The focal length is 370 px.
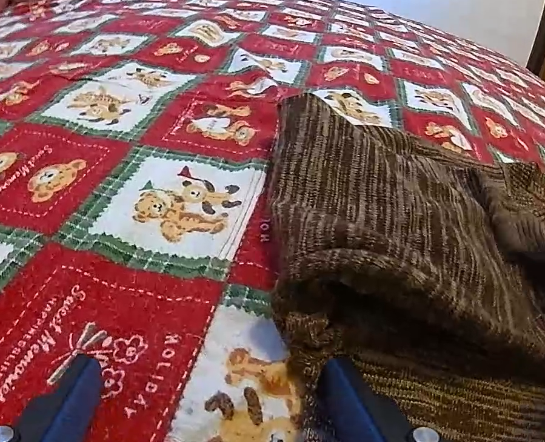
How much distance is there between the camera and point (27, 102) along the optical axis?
0.242m

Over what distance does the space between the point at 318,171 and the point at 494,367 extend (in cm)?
11.6

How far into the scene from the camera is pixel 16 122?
217 millimetres

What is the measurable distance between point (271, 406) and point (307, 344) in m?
0.023

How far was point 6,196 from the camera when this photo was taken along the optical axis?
160 millimetres

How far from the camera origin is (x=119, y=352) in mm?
114

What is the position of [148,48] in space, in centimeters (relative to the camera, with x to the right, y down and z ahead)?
(-13.4, -20.2, 37.9)

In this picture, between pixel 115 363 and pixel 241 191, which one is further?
pixel 241 191

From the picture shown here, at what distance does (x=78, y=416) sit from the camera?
7.9cm

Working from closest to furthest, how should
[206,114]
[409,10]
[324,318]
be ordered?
1. [324,318]
2. [206,114]
3. [409,10]

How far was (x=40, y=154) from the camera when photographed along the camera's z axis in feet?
0.633

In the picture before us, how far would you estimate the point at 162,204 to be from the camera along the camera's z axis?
0.178 metres

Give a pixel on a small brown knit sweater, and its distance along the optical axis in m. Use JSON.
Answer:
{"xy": [407, 232], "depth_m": 0.152}

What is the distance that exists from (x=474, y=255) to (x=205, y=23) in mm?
476

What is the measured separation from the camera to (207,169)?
8.20 inches

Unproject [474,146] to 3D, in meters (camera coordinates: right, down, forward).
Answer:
(0.181, -0.069, 0.294)

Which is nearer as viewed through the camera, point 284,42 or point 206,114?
point 206,114

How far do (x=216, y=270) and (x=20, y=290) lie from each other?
8.2cm
